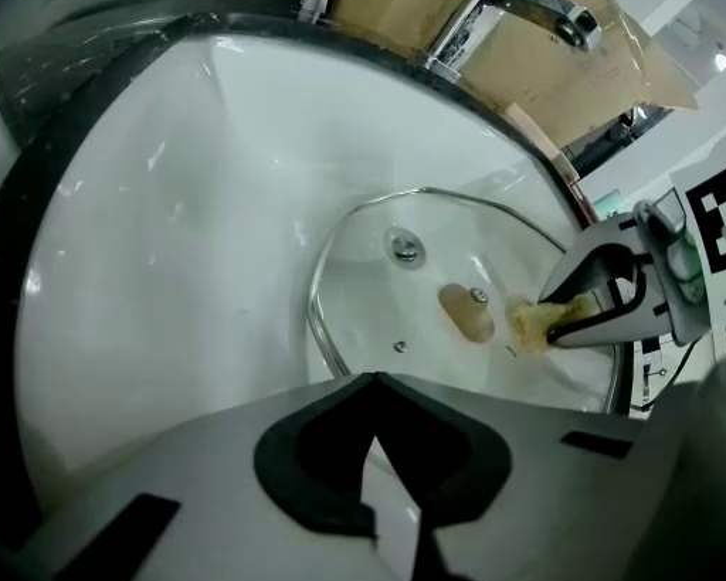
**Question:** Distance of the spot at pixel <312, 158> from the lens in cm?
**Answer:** Approximately 18.2 cm.

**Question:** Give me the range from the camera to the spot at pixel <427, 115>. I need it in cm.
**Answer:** Approximately 16.3 cm.

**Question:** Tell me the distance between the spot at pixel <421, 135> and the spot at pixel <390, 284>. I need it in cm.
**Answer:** Approximately 16.1 cm.

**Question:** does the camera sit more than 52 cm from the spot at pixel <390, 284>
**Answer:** Nope.

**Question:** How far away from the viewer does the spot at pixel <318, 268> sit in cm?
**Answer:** Approximately 17.5 cm.

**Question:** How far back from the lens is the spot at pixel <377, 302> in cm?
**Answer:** Approximately 19.4 cm.

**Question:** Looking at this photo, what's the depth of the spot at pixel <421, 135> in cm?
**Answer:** Approximately 18.4 cm.

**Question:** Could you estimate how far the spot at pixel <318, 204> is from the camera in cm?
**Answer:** Approximately 20.2 cm.

